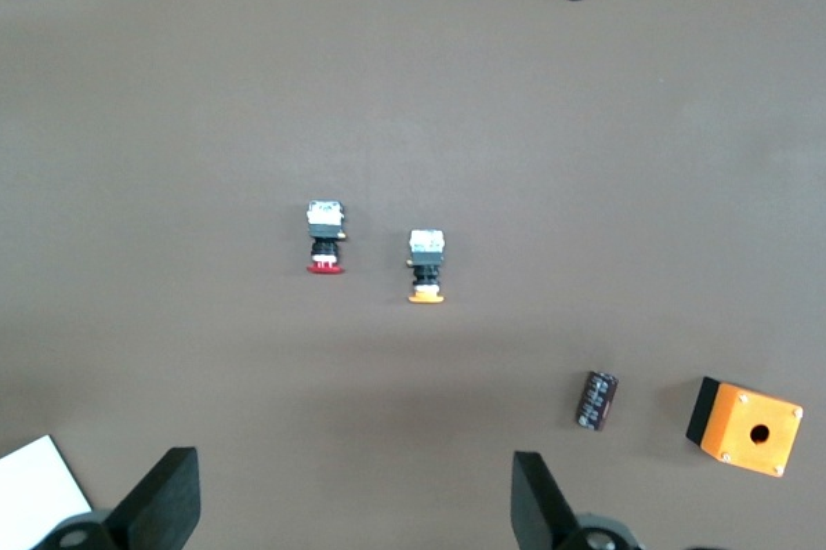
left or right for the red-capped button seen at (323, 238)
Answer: left
